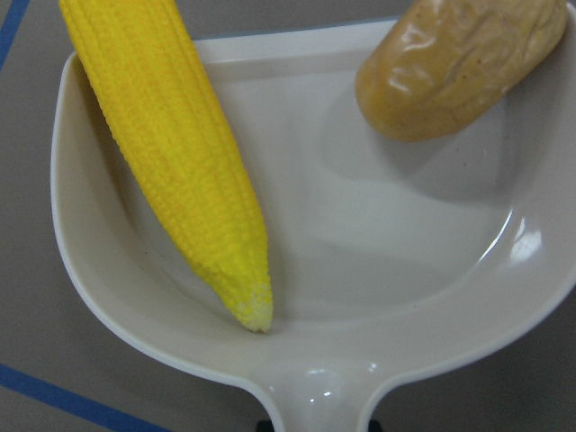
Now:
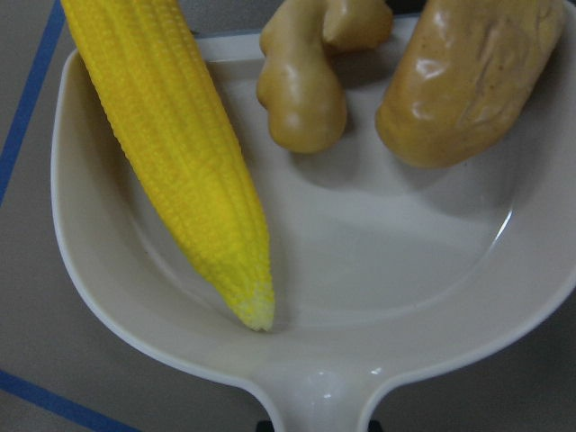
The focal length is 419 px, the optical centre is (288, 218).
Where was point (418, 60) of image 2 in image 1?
moved
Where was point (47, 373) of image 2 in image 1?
[2, 347]
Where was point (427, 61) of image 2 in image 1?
moved
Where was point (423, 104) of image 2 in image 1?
moved
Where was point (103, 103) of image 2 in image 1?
moved
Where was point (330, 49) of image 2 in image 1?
moved
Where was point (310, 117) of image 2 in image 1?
moved
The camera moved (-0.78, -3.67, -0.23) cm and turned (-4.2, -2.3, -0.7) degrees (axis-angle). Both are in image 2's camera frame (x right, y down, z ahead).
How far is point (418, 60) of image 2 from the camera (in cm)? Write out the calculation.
In image 1: it moved, so can't triangulate
Depth by eye ≈ 15.7 cm
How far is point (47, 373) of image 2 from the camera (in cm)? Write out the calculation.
In image 1: (2, 347)
Lens distortion: small
With the camera's turn undone = (2, 347) rotated by (4.2, 2.3, 0.7) degrees = (30, 308)
Disparity in y = 308 - 373 = -65 px
Pixels from centre = 308 - 218 = 90 px
Depth = (focal length × move down - pixels from centre × move ahead) / disparity = (419 × (-3.67) - 90 × (-0.23)) / (-65) = (-1537.73 - (-20.7)) / (-65) = -1517.03 / (-65) = 23.3 cm
